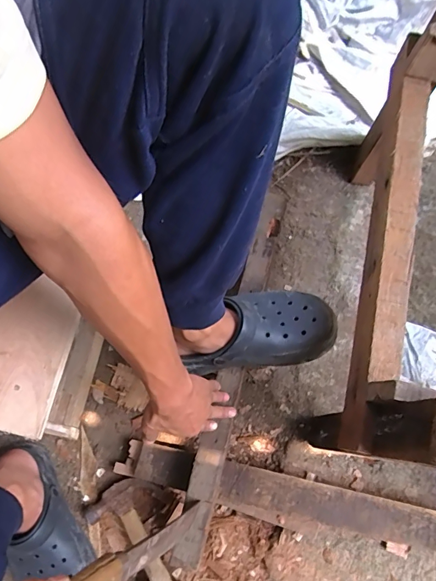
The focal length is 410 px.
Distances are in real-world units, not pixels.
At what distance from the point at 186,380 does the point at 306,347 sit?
20.6 centimetres

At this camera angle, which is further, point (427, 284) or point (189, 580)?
point (427, 284)

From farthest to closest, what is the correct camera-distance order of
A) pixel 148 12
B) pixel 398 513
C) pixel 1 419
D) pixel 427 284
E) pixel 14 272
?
pixel 427 284, pixel 398 513, pixel 1 419, pixel 14 272, pixel 148 12

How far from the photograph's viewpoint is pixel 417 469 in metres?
0.671

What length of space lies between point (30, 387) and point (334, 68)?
844 mm

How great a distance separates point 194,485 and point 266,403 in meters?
0.220

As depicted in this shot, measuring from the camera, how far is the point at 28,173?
0.246 meters

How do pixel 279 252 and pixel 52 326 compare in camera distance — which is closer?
pixel 52 326

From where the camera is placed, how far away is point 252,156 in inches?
12.35

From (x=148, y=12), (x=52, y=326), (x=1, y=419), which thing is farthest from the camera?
(x=52, y=326)

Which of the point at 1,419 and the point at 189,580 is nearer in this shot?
the point at 1,419

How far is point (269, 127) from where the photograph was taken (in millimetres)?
305

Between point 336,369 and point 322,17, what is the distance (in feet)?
2.338

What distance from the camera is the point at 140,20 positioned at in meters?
0.231

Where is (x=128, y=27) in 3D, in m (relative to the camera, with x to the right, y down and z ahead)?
(-0.047, -0.133, 0.235)

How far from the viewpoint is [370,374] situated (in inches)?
18.16

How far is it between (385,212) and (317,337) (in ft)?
0.595

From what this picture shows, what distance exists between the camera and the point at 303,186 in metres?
0.869

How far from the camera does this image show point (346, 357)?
743 mm

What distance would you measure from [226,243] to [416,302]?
548mm

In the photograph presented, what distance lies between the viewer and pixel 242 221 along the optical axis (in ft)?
1.220

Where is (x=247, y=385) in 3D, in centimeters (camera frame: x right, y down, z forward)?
(5.4, 17.7, 72.6)

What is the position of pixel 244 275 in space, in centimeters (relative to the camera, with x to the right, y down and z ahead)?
(4.6, -2.0, 71.4)
